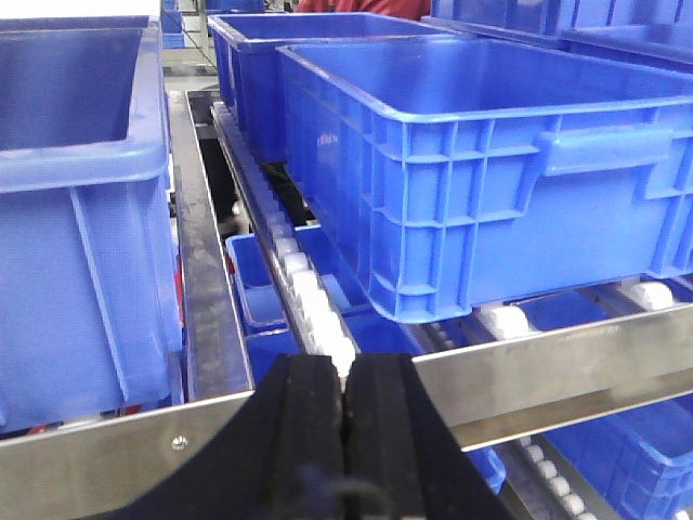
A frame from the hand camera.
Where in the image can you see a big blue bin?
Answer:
(487, 174)
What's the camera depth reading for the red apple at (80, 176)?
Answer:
I can't spot any red apple.
